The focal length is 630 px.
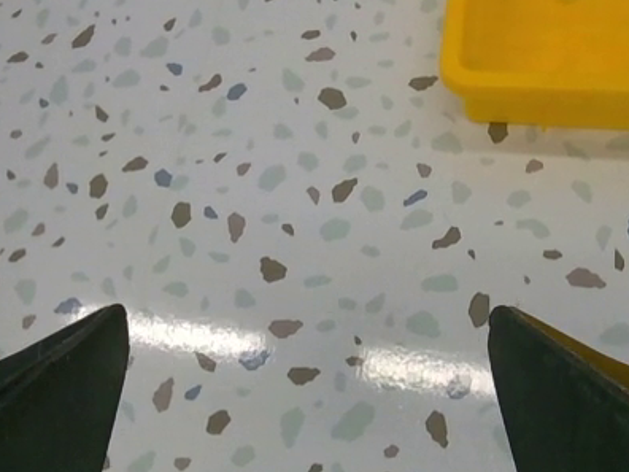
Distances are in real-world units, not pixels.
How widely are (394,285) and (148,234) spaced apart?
0.170 metres

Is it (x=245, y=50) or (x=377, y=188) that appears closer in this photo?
(x=377, y=188)

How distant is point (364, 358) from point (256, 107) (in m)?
0.193

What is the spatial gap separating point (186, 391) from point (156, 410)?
0.022 meters

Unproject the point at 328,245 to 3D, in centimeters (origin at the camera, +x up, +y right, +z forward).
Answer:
(-0.6, 0.8, 39.4)

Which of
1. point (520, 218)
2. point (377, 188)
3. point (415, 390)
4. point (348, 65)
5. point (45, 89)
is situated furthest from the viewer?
point (45, 89)

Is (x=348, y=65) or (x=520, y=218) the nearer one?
(x=520, y=218)

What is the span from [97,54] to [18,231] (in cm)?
15.2

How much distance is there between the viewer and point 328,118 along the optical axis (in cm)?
42.7

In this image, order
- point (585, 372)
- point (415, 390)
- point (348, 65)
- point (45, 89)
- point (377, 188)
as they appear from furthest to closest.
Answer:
point (45, 89) > point (348, 65) > point (377, 188) > point (415, 390) > point (585, 372)

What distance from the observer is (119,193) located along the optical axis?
439mm

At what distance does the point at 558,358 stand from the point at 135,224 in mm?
360

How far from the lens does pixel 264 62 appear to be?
0.455 m

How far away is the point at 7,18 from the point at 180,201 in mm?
253

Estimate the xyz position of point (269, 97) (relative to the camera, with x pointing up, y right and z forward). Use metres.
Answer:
(0.097, -0.032, 0.443)

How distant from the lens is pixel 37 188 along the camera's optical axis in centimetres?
45.6

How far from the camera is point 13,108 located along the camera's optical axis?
488 mm

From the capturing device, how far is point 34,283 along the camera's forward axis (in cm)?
42.7

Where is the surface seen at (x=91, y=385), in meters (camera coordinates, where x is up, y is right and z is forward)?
(-0.030, -0.044, 0.123)

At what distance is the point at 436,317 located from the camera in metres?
0.364

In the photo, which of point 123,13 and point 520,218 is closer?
point 520,218

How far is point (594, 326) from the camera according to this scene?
0.344 m

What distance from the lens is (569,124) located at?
0.387 meters
